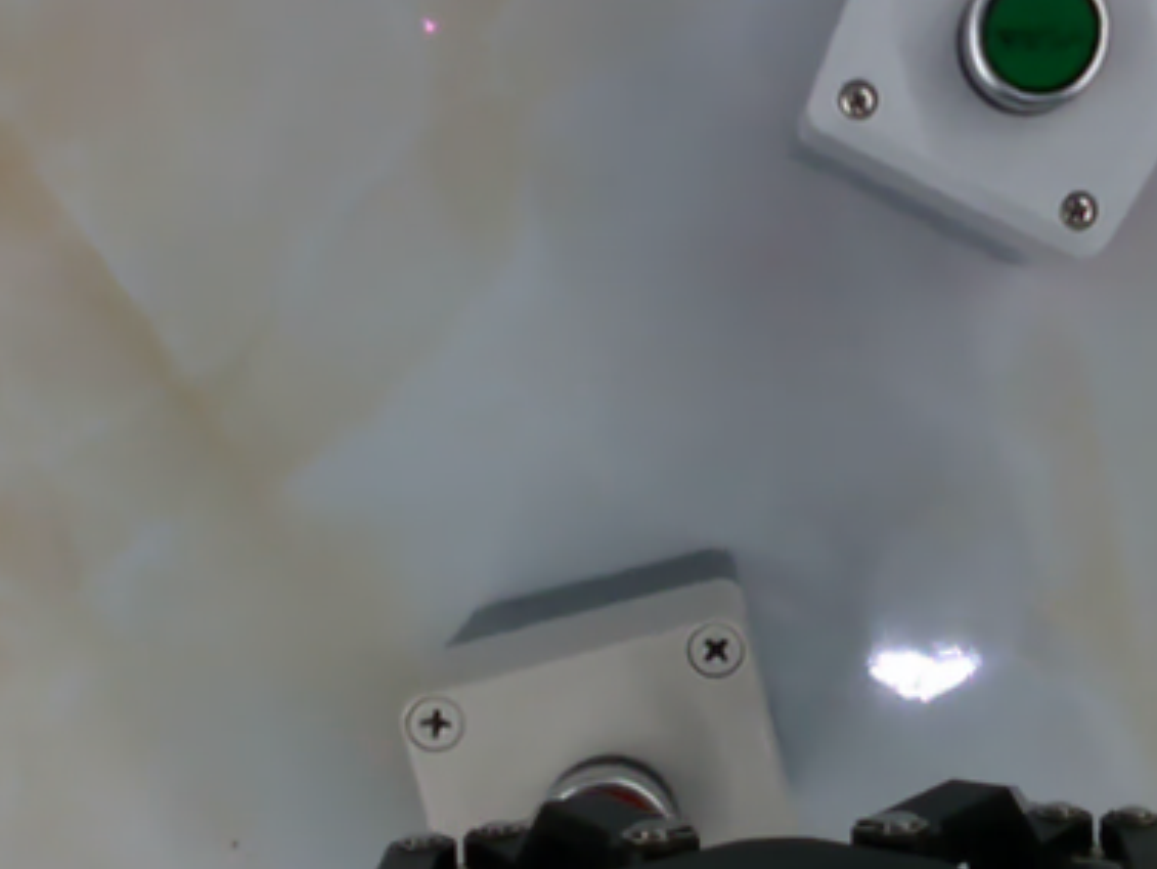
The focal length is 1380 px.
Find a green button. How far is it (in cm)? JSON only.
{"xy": [1041, 16], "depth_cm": 27.8}
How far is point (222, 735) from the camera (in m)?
0.374
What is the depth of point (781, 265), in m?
0.367
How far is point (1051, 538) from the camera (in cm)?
38.1
